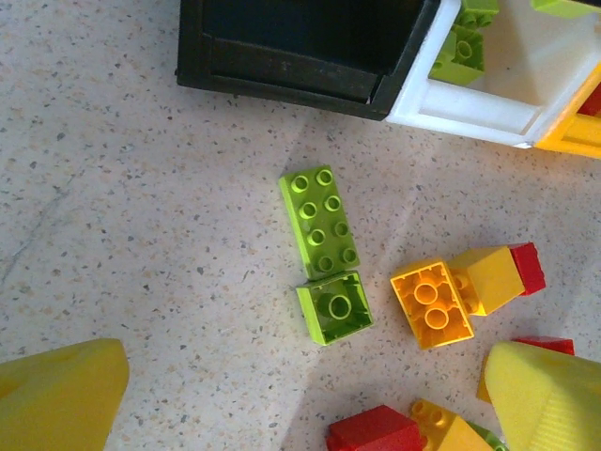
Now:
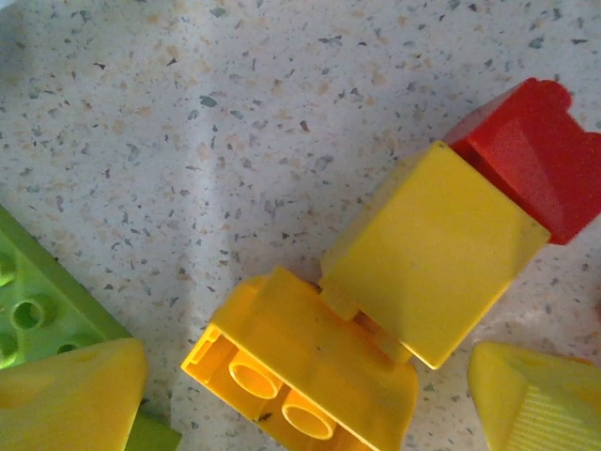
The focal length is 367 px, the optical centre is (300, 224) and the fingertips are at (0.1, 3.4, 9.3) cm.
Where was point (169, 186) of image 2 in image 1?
[392, 209]
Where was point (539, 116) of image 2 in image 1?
[530, 253]
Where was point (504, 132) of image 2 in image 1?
[522, 253]
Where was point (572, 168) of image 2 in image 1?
[534, 273]
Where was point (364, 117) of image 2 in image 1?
[464, 226]
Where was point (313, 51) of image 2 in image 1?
[457, 193]
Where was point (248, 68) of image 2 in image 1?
[435, 185]
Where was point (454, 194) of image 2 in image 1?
[506, 264]
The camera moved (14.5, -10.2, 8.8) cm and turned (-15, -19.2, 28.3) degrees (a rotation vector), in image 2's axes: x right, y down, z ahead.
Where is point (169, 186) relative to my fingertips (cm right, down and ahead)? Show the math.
Match in image 1: (392, 209)
Lens distortion: small
With the camera's turn undone = (392, 209) rotated by (15, 19.2, -28.3) degrees = (497, 15)
Shift in x = 497 - 169 = 328 px
Pixels from centre = 497 - 300 = 197 px
Depth = (focal length * move right - pixels from centre * move ahead) / shift = (367 * 14.5 - 197 * 8.8) / 328 = (5321.5 - 1733.6) / 328 = 3587.9 / 328 = 10.9 cm
Right of the camera = (x - centre x) * depth / focal length = (169 - 300) * 10.9 / 367 = -3.9 cm
Down from the camera = (y - centre y) * depth / focal length = (186 - 224) * 10.9 / 367 = -1.1 cm
Offset = (right, down, depth) - fingertips = (-3.9, -1.1, 10.9) - (0.1, 3.4, 9.3) = (-4.0, -4.5, 1.6) cm
Between the fingers? no
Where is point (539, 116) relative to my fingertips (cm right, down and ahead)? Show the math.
Match in image 1: (530, 253)
Lens distortion: small
With the camera's turn undone = (530, 253) rotated by (15, 19.2, -28.3) degrees = (729, -51)
Shift in x = 729 - 539 = 190 px
Pixels from centre = 729 - 300 = 429 px
Depth = (focal length * move right - pixels from centre * move ahead) / shift = (367 * 14.5 - 429 * 8.8) / 190 = (5321.5 - 3775.2) / 190 = 1546.3 / 190 = 8.1 cm
Right of the camera = (x - centre x) * depth / focal length = (539 - 300) * 8.1 / 367 = 5.3 cm
Down from the camera = (y - centre y) * depth / focal length = (116 - 224) * 8.1 / 367 = -2.4 cm
Offset = (right, down, depth) - fingertips = (5.3, -2.4, 8.1) - (0.1, 3.4, 9.3) = (5.2, -5.8, -1.2) cm
Between the fingers? no
